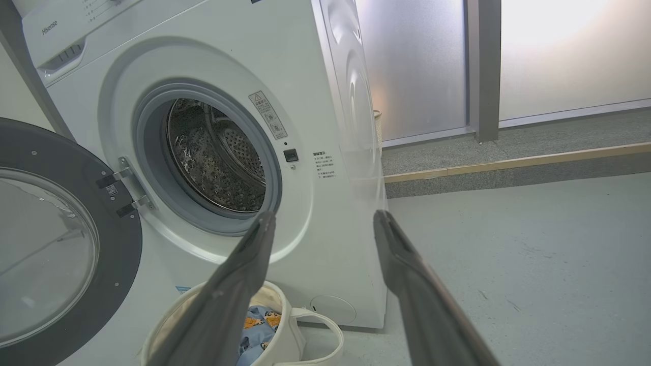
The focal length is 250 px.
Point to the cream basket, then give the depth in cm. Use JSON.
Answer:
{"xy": [282, 331], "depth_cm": 45.2}

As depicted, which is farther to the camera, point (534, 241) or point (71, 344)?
point (534, 241)

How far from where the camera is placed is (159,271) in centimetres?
70.9

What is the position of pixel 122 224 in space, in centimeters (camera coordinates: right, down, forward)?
(-44.6, 9.5, 54.2)

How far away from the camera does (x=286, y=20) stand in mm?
334

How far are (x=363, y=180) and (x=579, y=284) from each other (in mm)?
596

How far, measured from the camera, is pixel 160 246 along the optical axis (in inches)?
26.00

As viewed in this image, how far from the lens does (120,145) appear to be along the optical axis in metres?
0.543

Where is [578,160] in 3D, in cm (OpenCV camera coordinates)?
(94.6, -7.9, 89.6)

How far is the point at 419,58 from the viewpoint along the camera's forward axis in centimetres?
115.9

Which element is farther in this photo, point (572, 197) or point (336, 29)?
point (572, 197)

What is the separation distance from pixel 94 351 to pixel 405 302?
1.128 m

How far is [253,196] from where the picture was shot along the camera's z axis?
631mm

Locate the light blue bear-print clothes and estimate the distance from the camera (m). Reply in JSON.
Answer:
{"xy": [255, 330], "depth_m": 0.508}

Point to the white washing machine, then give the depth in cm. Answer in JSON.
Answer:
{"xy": [326, 101], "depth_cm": 37.1}

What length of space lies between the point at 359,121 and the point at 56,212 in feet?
2.011

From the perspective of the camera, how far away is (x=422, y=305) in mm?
72

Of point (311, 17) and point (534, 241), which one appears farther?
point (534, 241)

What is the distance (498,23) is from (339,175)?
41.60 inches

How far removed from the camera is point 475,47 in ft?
3.410

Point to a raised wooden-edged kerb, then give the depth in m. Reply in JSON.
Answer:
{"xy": [508, 164], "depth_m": 0.967}
